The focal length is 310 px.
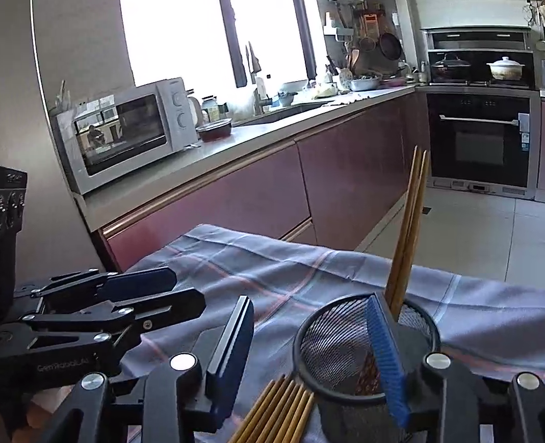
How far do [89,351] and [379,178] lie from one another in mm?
1741

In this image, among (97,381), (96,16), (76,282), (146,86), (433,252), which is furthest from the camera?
(433,252)

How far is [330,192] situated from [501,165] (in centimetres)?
142.4

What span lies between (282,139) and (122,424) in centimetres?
105.9

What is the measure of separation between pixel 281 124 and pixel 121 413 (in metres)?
1.112

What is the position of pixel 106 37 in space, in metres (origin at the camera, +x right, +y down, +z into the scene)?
(-0.723, -0.762, 1.015)

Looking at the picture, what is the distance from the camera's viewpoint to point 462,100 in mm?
1729

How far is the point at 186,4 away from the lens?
1.349m

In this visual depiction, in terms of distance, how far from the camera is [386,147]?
171.6 cm

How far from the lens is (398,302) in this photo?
7.35 inches

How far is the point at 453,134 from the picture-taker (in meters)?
1.895

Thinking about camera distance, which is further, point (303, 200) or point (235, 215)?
point (303, 200)

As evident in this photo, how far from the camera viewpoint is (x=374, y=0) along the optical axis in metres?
2.178

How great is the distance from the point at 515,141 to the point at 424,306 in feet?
6.670

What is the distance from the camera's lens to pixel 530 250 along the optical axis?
126.5 centimetres

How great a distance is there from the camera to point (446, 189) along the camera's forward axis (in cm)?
210.3

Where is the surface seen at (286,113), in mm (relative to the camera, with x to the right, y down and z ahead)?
(65, -581, 1615)

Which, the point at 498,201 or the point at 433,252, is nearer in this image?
the point at 433,252

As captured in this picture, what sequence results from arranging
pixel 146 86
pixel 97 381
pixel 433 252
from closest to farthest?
pixel 97 381 < pixel 146 86 < pixel 433 252

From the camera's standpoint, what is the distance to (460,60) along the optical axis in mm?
1772

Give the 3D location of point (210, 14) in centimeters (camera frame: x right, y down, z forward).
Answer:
(-38.6, -117.8, 148.3)

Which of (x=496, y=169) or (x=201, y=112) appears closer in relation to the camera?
(x=201, y=112)

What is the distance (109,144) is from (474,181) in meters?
2.249
